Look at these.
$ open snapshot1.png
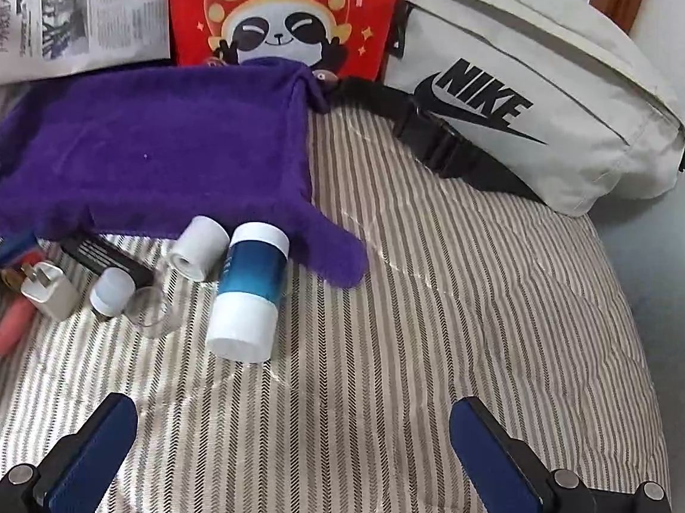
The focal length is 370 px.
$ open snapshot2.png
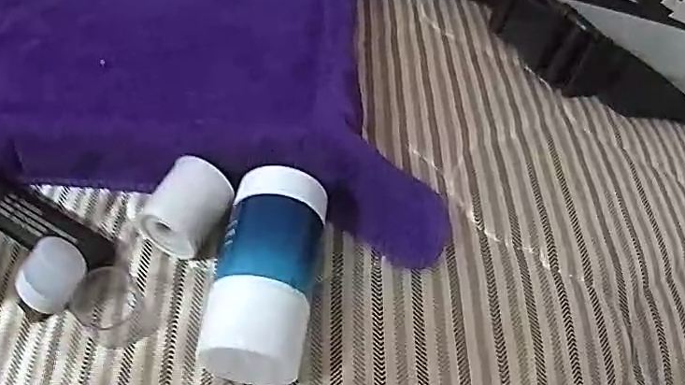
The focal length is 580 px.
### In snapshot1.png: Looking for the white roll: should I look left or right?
Left

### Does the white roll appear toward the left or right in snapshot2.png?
Left

